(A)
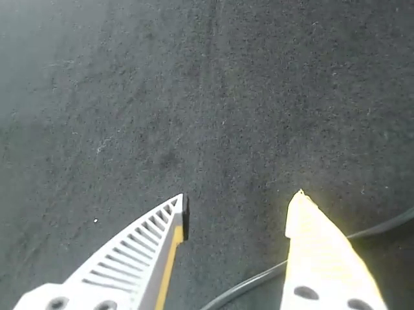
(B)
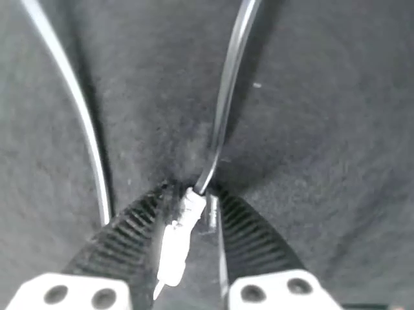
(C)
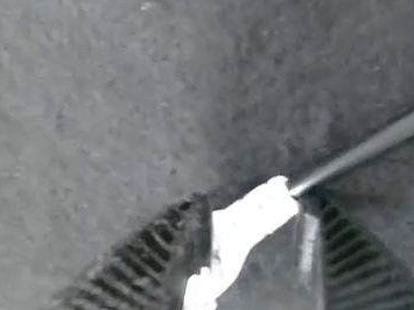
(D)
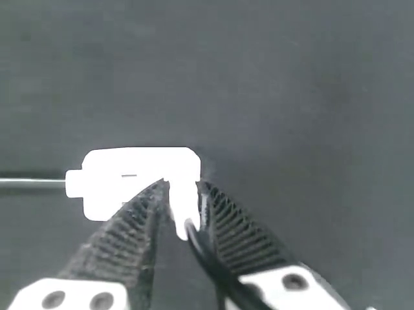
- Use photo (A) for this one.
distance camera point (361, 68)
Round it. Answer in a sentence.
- The depth is 17 centimetres.
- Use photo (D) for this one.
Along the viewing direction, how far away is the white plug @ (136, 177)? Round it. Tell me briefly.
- Somewhere near 13 centimetres.
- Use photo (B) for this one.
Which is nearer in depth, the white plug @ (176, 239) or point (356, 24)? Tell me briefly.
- Point (356, 24), it seems.
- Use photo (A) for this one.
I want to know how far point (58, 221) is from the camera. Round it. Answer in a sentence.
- The camera is 20 centimetres from point (58, 221).
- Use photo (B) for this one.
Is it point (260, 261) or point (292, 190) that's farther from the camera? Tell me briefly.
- point (292, 190)
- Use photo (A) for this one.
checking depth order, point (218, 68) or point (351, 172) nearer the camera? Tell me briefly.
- Looks like point (351, 172).
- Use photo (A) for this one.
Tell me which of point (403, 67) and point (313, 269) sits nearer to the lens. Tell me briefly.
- Point (313, 269).
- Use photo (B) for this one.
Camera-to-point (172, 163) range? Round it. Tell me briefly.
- Somewhere near 11 centimetres.
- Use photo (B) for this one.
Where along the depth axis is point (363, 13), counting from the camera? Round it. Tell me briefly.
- About 8 centimetres.
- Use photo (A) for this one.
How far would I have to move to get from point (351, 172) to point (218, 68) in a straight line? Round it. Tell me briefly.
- Roughly 11 centimetres.
